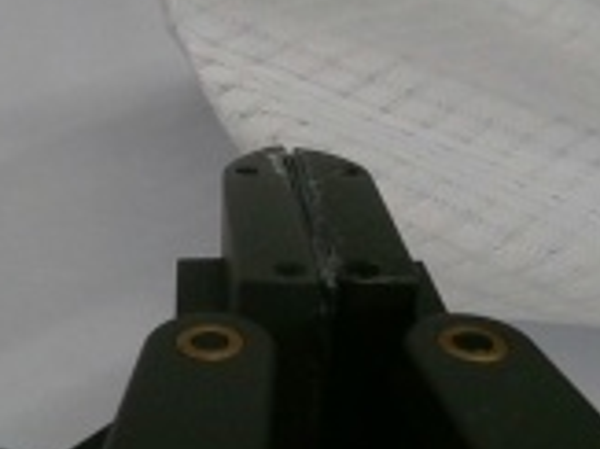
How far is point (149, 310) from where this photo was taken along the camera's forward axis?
13.7 centimetres

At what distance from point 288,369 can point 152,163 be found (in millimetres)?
78

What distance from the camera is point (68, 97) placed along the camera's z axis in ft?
0.484

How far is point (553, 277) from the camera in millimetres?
144

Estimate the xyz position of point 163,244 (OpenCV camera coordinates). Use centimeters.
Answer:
(-2.5, 0.4, 14.4)

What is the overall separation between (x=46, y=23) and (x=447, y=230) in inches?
3.39

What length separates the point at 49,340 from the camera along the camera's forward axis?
0.128 m

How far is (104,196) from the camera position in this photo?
0.142m

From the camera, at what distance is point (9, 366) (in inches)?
4.90

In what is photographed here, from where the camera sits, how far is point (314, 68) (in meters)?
0.138

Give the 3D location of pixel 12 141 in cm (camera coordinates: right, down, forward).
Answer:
(-5.2, -1.5, 14.0)

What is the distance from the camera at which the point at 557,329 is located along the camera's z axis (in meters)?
0.181

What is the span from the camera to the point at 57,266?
0.134 metres

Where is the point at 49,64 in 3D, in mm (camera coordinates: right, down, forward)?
(-48, -31, 149)
